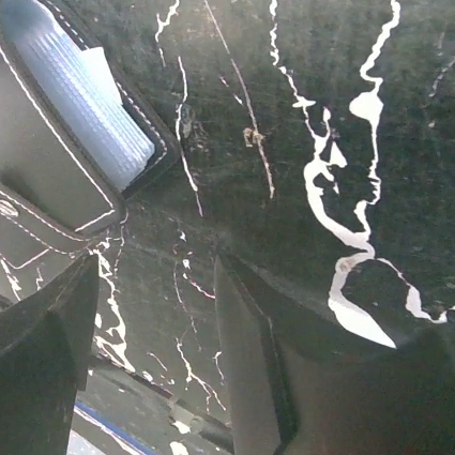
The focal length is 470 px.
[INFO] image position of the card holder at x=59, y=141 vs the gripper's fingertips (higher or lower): higher
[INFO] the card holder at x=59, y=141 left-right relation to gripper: left
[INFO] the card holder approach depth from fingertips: 18 mm
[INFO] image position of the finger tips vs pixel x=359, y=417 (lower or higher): higher
